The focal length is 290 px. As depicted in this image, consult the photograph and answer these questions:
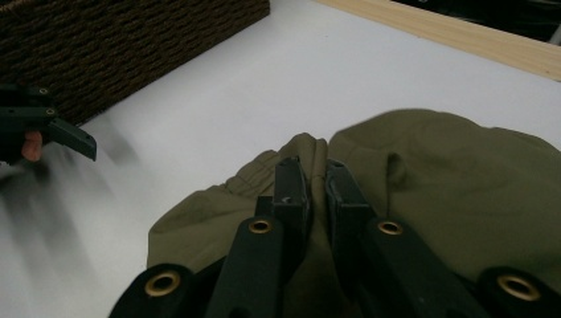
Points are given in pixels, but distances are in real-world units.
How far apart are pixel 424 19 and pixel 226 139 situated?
1.074 ft

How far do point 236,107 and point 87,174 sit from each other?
16.1cm

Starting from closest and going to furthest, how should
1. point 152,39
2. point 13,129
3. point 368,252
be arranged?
point 368,252 < point 13,129 < point 152,39

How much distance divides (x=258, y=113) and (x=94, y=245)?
187 millimetres

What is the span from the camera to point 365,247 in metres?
0.069

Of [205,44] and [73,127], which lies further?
[205,44]

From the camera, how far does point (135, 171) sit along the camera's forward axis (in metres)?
0.275

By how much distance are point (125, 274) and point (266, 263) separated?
20.3cm

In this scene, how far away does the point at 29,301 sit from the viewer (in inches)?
8.36

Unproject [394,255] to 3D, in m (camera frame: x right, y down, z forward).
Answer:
(0.024, 0.020, 0.061)

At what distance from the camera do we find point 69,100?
0.306 m

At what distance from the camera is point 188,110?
31.7 centimetres

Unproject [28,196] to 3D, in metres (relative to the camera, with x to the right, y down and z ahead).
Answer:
(-0.244, 0.037, 0.277)

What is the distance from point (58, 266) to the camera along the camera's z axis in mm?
226

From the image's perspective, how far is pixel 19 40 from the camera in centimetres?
25.6

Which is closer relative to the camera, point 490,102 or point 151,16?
point 490,102

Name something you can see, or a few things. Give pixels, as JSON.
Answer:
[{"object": "olive garment", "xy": [463, 184]}]

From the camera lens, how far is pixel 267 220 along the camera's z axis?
0.241 feet
